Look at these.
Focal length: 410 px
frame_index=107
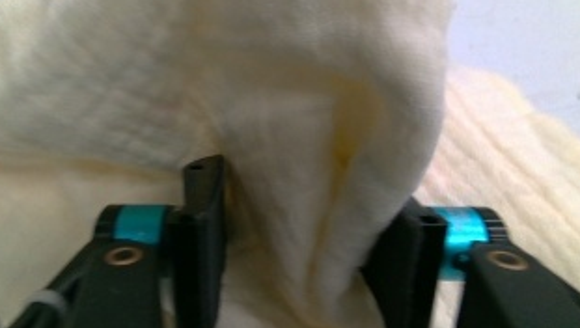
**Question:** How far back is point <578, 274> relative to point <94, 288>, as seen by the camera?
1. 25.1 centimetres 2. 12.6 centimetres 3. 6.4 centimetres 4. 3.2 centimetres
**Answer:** 3. 6.4 centimetres

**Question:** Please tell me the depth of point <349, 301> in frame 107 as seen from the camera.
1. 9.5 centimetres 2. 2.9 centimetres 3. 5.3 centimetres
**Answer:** 1. 9.5 centimetres

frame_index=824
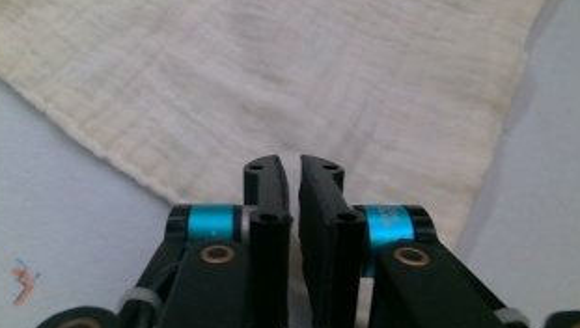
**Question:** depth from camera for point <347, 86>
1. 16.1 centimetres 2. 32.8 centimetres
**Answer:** 1. 16.1 centimetres

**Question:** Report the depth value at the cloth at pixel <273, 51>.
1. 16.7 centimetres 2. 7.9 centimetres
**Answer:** 1. 16.7 centimetres

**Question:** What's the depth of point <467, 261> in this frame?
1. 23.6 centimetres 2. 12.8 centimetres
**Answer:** 2. 12.8 centimetres

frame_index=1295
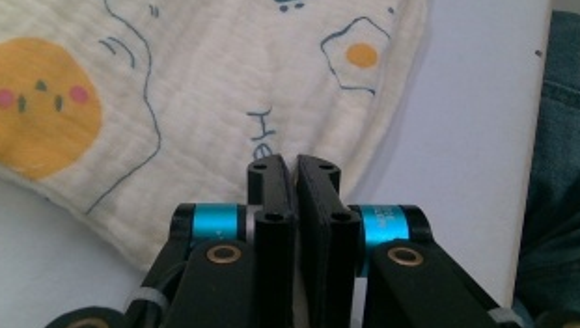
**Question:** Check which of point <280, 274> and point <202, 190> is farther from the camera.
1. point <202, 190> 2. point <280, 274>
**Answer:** 1. point <202, 190>

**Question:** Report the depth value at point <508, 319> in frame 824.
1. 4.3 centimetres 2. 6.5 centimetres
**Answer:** 2. 6.5 centimetres

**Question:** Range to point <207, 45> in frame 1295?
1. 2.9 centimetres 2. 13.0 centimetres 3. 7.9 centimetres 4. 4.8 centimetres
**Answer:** 2. 13.0 centimetres

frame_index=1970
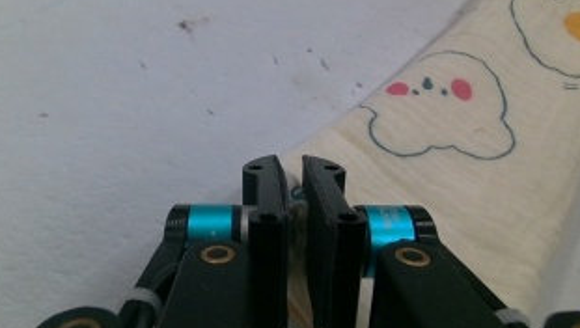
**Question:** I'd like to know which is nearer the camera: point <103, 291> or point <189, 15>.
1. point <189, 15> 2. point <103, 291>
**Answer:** 2. point <103, 291>

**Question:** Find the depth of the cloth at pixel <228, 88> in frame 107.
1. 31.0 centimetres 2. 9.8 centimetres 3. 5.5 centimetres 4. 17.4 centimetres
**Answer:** 2. 9.8 centimetres

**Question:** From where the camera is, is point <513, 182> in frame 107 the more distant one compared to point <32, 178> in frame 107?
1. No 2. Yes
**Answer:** 2. Yes

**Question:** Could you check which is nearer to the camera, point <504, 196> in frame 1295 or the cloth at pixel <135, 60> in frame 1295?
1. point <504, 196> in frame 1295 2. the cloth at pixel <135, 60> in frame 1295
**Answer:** 2. the cloth at pixel <135, 60> in frame 1295

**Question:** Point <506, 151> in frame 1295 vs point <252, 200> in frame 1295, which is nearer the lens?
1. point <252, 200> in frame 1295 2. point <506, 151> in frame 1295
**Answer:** 1. point <252, 200> in frame 1295

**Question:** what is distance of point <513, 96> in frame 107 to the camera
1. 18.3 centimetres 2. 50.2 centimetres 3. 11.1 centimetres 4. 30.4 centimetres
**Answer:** 1. 18.3 centimetres

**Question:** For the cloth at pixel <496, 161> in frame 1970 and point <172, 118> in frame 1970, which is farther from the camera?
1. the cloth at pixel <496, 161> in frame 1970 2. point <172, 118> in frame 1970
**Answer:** 1. the cloth at pixel <496, 161> in frame 1970

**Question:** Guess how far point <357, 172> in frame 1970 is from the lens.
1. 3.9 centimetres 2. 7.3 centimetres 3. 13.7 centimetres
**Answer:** 3. 13.7 centimetres

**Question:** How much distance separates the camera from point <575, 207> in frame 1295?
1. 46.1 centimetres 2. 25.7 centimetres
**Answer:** 2. 25.7 centimetres

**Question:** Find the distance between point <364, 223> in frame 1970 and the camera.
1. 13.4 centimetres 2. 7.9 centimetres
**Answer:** 2. 7.9 centimetres

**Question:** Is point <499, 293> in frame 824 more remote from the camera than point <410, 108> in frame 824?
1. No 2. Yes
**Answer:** 1. No

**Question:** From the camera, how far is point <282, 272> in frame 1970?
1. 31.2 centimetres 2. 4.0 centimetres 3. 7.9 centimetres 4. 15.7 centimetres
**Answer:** 3. 7.9 centimetres

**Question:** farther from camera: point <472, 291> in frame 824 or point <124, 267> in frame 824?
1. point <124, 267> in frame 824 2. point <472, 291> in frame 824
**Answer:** 1. point <124, 267> in frame 824

